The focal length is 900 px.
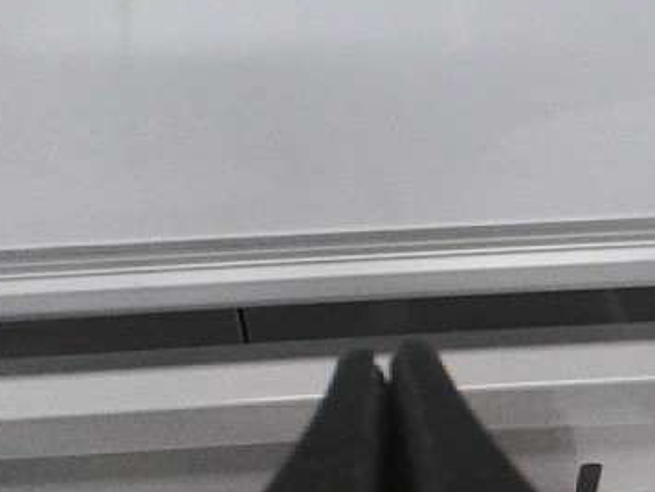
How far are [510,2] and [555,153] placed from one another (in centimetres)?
4.5

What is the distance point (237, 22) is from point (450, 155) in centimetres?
6.1

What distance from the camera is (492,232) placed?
236 mm

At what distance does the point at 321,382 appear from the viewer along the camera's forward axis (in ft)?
0.85

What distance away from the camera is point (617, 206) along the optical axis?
0.23m

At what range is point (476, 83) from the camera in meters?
0.20

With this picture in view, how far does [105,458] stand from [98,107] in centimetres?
13.0

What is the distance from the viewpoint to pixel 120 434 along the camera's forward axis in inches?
10.73

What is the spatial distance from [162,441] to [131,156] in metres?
0.10

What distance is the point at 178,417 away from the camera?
0.27 m

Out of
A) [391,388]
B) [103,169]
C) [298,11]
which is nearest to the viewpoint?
[391,388]

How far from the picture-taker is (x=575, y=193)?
0.23m

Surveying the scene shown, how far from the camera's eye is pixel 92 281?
23.2 cm

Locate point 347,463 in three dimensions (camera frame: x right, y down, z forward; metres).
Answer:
(0.002, 0.020, 0.086)

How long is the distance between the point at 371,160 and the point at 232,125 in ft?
0.11

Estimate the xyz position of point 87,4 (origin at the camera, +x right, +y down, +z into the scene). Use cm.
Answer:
(-4.8, -4.8, 18.0)

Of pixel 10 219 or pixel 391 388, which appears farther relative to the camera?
pixel 10 219

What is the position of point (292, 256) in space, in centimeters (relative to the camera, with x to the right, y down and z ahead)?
(-0.9, 0.2, 22.9)

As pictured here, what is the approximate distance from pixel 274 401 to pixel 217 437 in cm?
2.5

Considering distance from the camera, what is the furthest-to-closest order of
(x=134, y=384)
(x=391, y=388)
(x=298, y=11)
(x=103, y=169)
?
(x=134, y=384), (x=103, y=169), (x=298, y=11), (x=391, y=388)

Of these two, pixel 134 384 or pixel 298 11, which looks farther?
pixel 134 384

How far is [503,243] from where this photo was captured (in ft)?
0.78
